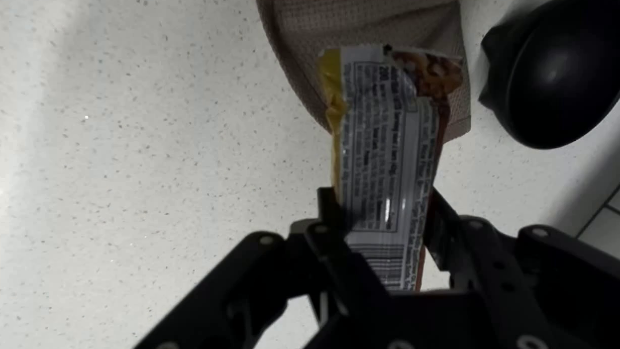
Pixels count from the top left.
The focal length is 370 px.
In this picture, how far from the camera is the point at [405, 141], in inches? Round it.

Maybe 5in.

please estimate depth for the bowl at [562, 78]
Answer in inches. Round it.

13in.

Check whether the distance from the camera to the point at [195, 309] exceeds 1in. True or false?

True

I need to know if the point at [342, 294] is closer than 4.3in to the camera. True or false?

True

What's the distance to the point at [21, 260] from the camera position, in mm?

That's 292mm.

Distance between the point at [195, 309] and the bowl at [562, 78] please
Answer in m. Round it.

Estimated: 0.36m.

